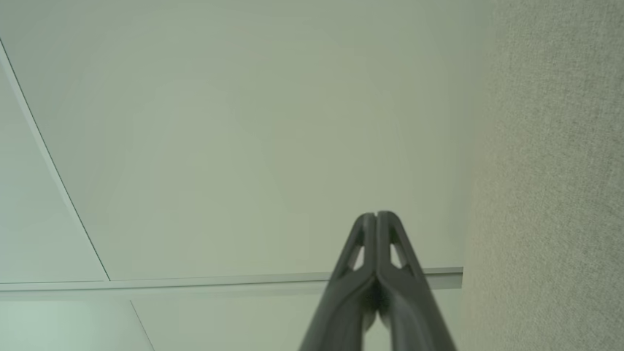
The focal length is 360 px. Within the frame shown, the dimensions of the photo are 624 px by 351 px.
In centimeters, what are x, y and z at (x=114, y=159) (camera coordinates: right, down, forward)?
(-35.8, -2.8, 71.7)

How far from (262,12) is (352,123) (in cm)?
21.7

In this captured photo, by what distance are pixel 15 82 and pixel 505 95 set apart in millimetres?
783

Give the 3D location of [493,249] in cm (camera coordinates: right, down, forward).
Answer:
(15.4, 6.3, 28.5)

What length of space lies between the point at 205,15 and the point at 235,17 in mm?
46

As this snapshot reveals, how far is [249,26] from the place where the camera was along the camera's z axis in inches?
22.97

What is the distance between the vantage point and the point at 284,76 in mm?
606

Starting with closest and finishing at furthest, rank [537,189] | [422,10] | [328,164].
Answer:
1. [537,189]
2. [422,10]
3. [328,164]

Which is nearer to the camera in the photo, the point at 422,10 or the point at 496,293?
the point at 496,293

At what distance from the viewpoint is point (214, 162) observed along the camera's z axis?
0.690 meters

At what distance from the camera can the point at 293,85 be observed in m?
0.608

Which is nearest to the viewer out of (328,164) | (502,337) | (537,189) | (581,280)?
(581,280)

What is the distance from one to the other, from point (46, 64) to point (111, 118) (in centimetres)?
12.8

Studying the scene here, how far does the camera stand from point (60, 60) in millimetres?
656

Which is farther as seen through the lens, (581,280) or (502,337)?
(502,337)

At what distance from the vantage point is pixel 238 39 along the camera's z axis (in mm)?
594

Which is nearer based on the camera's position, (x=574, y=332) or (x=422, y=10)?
(x=574, y=332)

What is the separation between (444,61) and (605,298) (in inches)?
18.63

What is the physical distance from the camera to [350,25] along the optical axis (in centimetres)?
55.8

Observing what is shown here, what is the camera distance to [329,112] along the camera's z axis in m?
0.615

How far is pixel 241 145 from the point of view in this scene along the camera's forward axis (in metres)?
0.668

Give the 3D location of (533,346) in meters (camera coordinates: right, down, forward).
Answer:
(0.151, 0.117, 0.221)

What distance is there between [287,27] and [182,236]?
0.460 meters
